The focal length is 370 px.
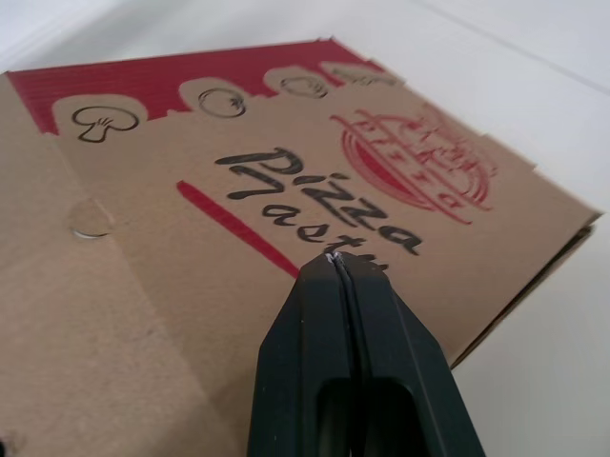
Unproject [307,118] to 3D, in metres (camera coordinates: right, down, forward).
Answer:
(0.001, -0.051, 0.171)

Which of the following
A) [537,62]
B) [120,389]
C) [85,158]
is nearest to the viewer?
[120,389]

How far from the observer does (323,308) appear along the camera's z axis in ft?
0.227

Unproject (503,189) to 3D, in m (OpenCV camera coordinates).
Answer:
(0.092, -0.019, 0.173)

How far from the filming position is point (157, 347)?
85 millimetres

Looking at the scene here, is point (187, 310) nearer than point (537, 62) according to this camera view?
Yes

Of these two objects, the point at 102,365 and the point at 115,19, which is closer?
the point at 102,365

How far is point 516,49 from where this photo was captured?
265 mm

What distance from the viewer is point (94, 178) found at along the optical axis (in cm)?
11.4

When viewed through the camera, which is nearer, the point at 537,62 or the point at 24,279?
the point at 24,279

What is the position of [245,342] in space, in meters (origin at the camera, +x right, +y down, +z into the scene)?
(-0.014, 0.026, 0.086)

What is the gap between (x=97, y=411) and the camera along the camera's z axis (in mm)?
76

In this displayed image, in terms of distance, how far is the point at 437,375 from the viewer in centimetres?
6.0

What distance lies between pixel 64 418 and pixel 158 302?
0.029 meters

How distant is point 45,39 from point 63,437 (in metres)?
0.452

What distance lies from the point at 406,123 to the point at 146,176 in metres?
0.138

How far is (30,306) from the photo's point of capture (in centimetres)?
8.7

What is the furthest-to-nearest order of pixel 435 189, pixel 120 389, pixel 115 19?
1. pixel 115 19
2. pixel 435 189
3. pixel 120 389

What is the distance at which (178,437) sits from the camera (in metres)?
0.073

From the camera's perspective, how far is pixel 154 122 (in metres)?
0.141

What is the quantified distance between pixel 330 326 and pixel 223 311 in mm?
35

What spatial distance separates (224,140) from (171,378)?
0.300ft

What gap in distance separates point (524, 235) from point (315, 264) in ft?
0.356
